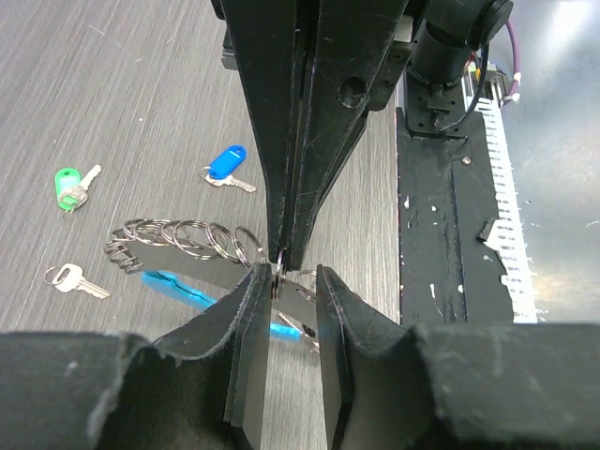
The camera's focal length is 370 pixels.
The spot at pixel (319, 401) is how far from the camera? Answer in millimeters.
Roughly 296mm
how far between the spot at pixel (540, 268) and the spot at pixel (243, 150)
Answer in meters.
Roughly 0.322m
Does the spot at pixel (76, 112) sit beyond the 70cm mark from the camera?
Nope
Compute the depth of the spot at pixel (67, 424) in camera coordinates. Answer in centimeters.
Roughly 2.9cm
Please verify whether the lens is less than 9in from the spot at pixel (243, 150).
Nope
